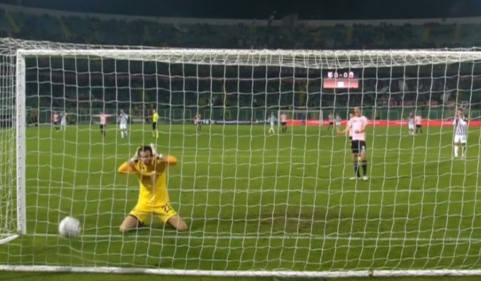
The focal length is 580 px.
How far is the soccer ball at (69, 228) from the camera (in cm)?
756.2
